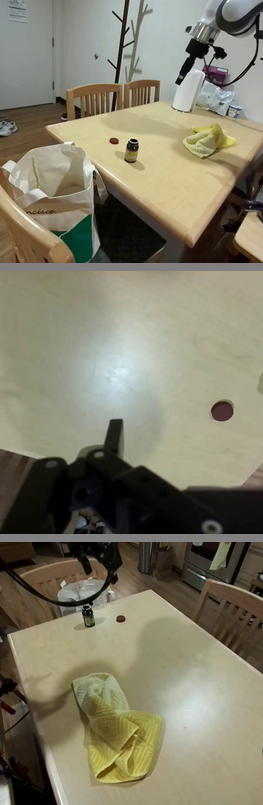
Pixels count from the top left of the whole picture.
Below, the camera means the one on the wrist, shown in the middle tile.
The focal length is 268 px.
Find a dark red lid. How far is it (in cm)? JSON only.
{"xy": [222, 411], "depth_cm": 50.3}
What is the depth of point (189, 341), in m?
0.432
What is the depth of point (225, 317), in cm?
41.0
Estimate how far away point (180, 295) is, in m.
0.392
